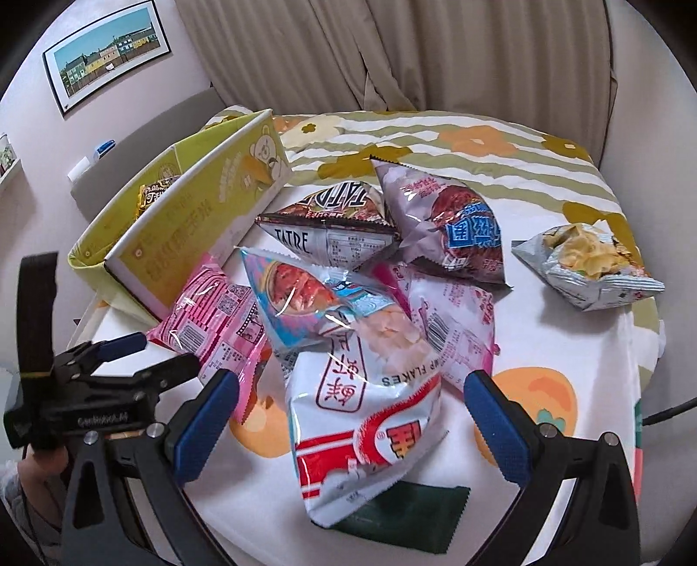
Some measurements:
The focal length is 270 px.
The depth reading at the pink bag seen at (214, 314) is 7.8 inches.
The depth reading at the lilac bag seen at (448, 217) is 6.9 inches.
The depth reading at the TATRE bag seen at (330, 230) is 7.3 inches.
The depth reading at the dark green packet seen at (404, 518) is 4.8 inches.
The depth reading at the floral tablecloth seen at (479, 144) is 28.0 inches.
